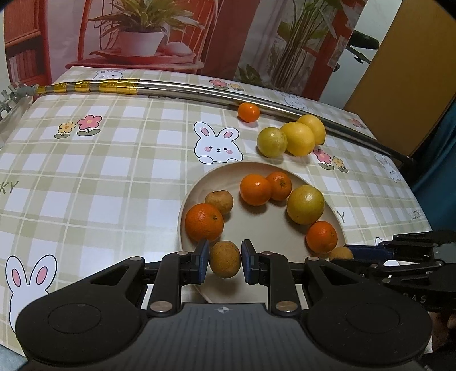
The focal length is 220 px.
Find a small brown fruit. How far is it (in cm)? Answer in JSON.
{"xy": [218, 202], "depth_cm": 21.5}
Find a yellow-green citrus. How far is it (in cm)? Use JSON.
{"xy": [305, 204], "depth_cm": 22.8}
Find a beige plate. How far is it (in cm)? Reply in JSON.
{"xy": [256, 225], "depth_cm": 24.0}
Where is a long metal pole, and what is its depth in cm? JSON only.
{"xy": [199, 95], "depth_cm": 36.4}
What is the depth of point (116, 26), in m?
0.428
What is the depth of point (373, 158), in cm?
45.6
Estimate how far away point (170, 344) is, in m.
0.044
